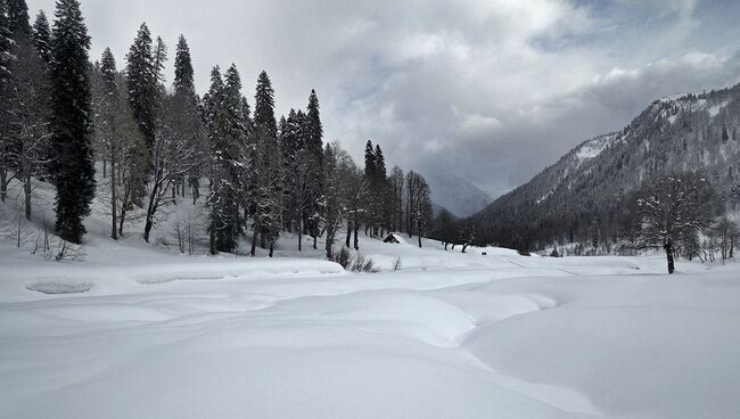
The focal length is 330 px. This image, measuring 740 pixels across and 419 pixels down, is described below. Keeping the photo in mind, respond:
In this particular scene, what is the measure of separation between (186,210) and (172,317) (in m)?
37.2

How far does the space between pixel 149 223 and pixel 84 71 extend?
1118 centimetres

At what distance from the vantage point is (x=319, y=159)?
42281 mm

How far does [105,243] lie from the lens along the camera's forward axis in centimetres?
2198

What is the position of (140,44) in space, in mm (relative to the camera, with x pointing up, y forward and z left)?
(18410, 37031, 25671)

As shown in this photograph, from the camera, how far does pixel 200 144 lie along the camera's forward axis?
31.7 m

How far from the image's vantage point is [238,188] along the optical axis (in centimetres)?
2944

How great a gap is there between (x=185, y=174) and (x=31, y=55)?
13122mm

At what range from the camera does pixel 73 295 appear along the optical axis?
9102mm

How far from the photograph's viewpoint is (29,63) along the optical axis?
930 inches

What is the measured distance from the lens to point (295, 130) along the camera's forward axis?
4603 cm

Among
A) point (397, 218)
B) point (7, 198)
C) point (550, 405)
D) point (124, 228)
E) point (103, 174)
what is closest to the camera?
point (550, 405)

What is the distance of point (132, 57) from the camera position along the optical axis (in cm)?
3638

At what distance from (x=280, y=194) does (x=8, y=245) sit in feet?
74.4

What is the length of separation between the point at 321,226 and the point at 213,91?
77.4 feet

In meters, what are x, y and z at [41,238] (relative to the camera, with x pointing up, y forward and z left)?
(-1.39, 15.80, 15.69)

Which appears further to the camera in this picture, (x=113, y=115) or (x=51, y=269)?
(x=113, y=115)

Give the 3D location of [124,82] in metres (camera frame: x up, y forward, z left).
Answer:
(14.09, 36.72, 27.22)

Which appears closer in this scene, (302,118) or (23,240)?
(23,240)

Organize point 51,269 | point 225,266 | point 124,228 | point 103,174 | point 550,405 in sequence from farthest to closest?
point 103,174 → point 124,228 → point 225,266 → point 51,269 → point 550,405

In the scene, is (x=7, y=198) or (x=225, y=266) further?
(x=7, y=198)

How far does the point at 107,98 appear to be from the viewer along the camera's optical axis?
35.6 metres

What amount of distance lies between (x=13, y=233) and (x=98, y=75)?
129ft
